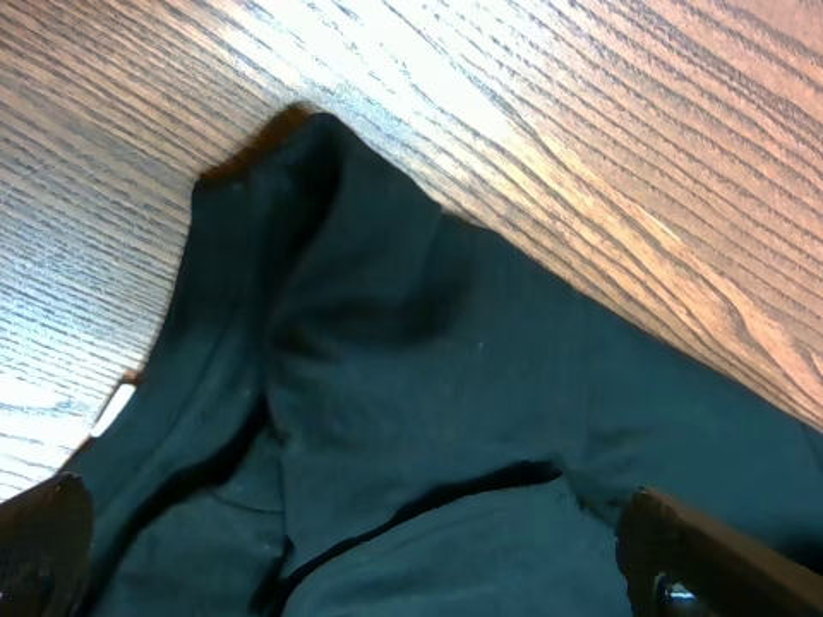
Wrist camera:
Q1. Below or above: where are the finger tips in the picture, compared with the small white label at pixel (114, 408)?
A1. Below.

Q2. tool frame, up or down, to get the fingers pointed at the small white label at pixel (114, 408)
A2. Down.

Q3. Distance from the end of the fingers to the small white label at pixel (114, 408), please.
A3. Approx. 13.6 cm.

